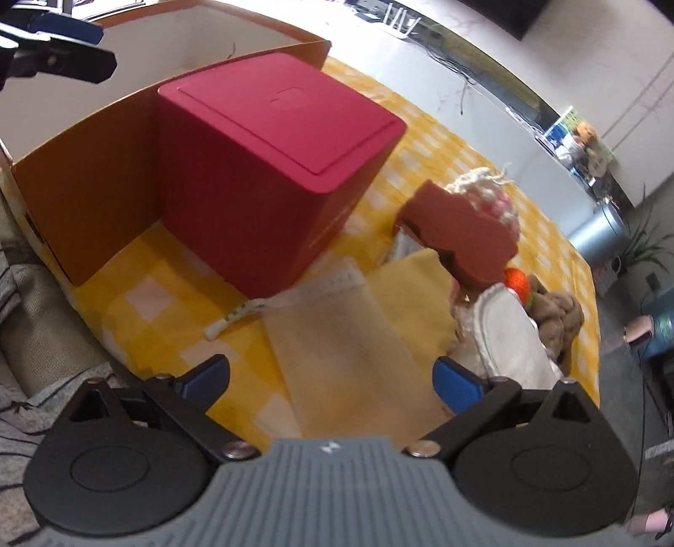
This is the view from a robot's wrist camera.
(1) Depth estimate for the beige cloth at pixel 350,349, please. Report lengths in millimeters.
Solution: Approximately 216 millimeters.
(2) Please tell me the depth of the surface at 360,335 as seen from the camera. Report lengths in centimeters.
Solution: Approximately 22.0 centimeters.
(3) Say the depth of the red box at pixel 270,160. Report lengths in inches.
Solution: Approximately 5.1 inches.
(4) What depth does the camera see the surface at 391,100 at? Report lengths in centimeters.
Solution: Approximately 46.6 centimeters.
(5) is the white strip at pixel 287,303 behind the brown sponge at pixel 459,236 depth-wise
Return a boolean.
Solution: False
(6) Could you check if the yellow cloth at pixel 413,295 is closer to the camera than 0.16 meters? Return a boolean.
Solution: False
